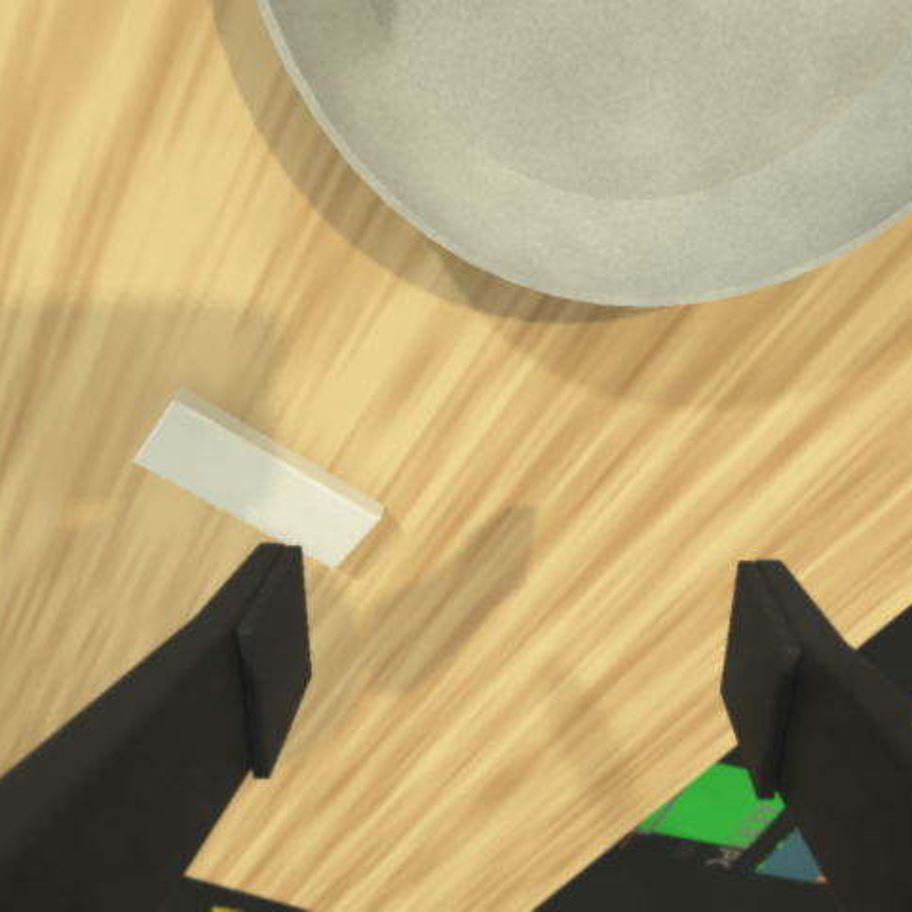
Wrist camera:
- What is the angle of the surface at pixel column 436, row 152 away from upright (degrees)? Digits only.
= 32
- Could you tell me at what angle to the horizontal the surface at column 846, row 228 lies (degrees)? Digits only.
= 80
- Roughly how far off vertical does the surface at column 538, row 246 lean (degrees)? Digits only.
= 23
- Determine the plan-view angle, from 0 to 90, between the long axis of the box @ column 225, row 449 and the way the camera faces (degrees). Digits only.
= 55
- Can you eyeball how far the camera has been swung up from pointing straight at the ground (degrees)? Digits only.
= 34
